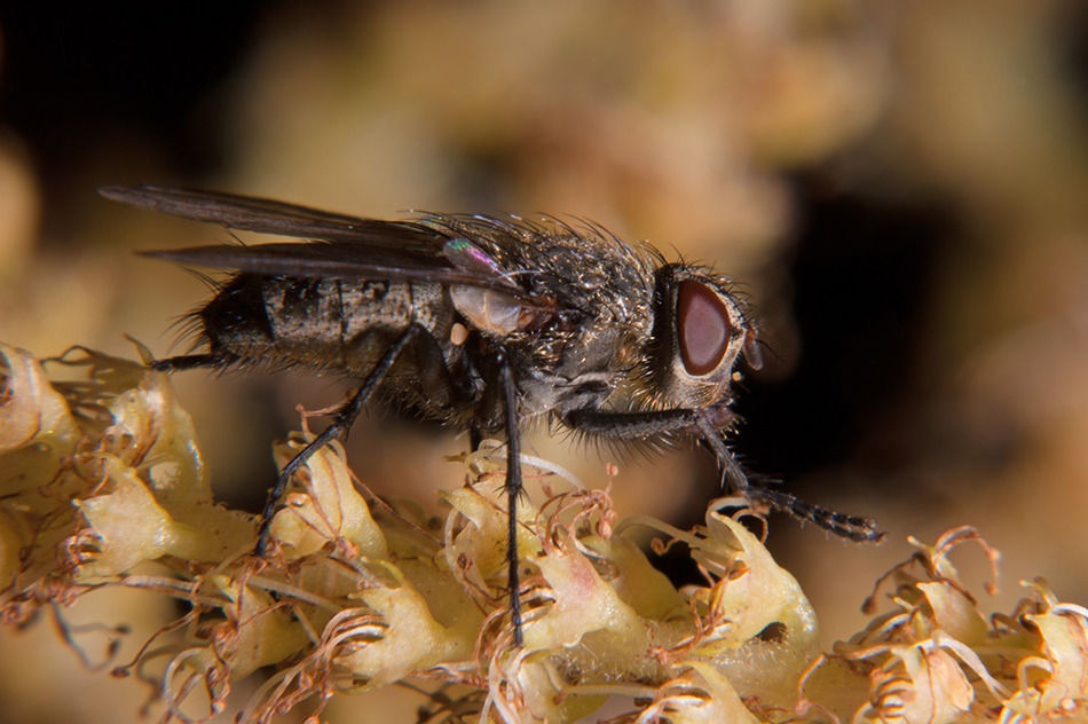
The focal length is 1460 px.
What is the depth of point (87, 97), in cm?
2.4
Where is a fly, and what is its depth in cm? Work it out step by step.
Position in the image: (478, 329)
Endpoints: (100, 191), (873, 524)
Size in the image = √((873 − 100)² + (524 − 191)²) = 842 px
True size ≈ 1.1 cm
Distance = focal length × true size ÷ size in the image = 1460 × 1.1 ÷ 842 = 1.9 cm
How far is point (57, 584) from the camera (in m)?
0.015
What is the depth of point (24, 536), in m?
0.015
